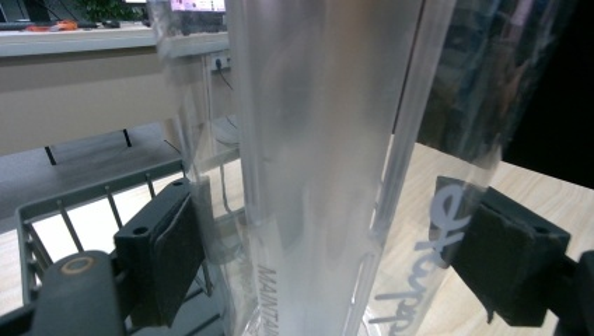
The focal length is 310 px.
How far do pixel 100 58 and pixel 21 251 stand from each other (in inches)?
56.99

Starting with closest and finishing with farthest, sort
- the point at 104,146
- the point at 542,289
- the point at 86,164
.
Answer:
the point at 542,289 < the point at 86,164 < the point at 104,146

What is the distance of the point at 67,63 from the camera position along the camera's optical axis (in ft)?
4.037

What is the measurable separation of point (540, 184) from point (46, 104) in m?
1.614

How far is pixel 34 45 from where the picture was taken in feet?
3.650

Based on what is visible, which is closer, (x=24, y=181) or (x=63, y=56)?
(x=63, y=56)

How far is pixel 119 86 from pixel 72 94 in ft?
0.624

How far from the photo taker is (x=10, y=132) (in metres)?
1.189

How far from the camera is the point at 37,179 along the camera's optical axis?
1.662 metres

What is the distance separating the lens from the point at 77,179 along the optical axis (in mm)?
1682

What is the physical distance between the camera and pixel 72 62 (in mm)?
1239

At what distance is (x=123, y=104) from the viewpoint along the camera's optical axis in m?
1.437

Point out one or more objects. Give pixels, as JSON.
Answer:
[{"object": "clear cup", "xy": [315, 140]}]

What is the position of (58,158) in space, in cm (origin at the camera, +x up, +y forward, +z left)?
(5.9, 188.6, 149.5)

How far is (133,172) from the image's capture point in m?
0.219

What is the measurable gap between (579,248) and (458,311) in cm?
17.0

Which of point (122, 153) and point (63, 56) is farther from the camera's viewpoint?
point (122, 153)

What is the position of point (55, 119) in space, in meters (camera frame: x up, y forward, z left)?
(0.206, 1.274, 1.022)
